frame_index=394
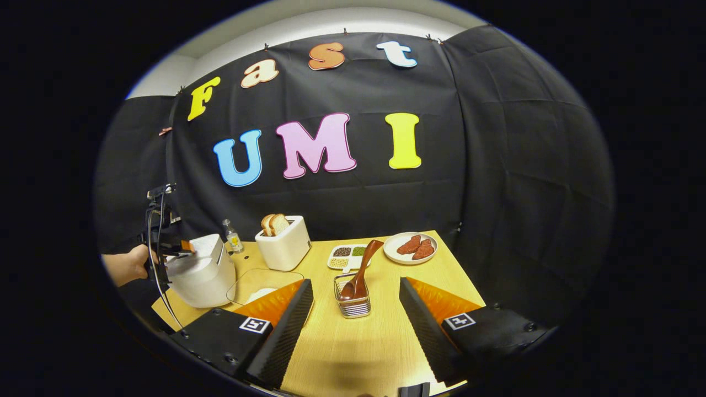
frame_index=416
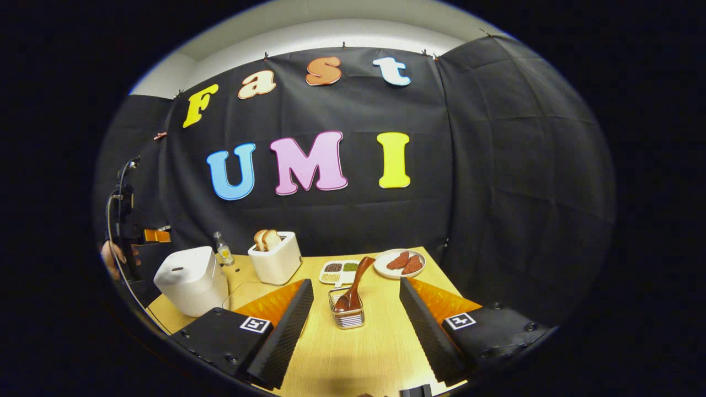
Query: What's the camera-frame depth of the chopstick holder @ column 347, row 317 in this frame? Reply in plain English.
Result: The camera is 13.5 inches from the chopstick holder @ column 347, row 317.
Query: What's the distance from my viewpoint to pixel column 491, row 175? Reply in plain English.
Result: Approximately 26.9 inches.
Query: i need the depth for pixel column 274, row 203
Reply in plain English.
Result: Looks like 33.0 inches.
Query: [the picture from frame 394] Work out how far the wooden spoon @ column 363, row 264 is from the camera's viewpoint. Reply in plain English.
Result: About 15.9 inches.
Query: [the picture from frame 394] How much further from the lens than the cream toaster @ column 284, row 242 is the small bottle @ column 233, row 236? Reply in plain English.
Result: I'd say 5.7 inches.
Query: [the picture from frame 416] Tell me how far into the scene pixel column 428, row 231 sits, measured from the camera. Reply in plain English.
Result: Estimated at 36.8 inches.
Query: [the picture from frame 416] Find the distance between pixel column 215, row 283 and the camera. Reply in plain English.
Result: It's 14.3 inches away.
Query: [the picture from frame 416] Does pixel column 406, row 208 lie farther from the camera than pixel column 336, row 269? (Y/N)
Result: Y
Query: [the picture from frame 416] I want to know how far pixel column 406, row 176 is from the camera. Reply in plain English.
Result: Roughly 34.3 inches from the viewpoint.
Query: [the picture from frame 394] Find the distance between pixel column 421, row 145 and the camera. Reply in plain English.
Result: I'd say 31.1 inches.
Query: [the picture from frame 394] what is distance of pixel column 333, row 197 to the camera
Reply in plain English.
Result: The camera is 33.7 inches from pixel column 333, row 197.
